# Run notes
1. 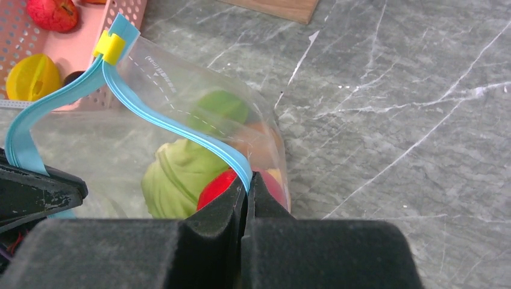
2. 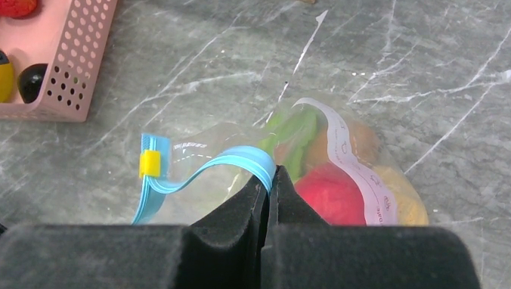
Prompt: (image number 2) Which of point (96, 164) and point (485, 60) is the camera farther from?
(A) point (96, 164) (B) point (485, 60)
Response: A

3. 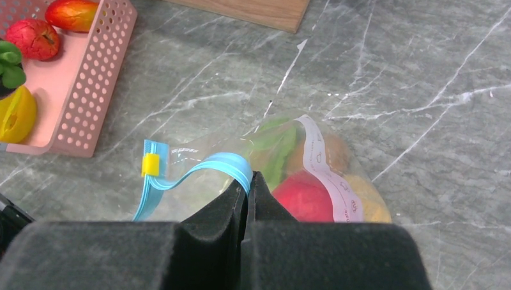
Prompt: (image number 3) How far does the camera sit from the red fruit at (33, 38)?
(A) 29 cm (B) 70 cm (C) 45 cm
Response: C

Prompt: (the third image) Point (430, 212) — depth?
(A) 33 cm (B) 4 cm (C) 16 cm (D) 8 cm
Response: A

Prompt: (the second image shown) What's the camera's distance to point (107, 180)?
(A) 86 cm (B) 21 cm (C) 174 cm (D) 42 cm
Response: D

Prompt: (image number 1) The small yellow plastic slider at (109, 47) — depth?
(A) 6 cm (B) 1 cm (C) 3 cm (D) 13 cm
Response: D

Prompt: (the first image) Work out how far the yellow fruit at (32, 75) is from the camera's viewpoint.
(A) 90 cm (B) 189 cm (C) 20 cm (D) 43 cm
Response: D

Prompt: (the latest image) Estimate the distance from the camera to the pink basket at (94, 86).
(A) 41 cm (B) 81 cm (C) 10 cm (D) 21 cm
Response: A

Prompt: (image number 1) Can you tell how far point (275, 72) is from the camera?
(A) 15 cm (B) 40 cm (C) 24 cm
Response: B

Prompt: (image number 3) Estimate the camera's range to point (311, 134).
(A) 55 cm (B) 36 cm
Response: B

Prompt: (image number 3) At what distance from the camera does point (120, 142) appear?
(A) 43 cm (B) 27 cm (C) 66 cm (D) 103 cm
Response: A

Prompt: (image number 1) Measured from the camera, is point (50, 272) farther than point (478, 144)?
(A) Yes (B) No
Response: B

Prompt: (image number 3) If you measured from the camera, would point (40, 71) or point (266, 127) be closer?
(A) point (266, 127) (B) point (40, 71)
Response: A

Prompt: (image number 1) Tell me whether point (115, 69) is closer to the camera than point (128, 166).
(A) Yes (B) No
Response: A

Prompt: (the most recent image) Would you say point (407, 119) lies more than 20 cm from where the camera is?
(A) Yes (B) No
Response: A

